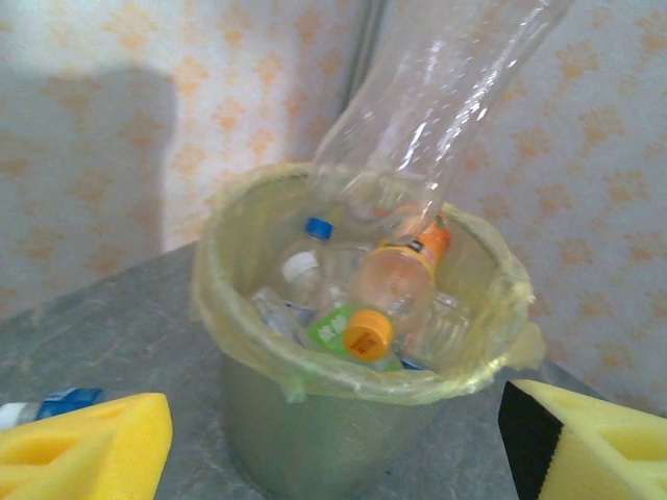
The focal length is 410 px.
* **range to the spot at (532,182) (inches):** 25.8
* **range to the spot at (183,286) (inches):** 25.0
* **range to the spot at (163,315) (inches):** 23.1
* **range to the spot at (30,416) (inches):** 15.9
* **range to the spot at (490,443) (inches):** 21.3
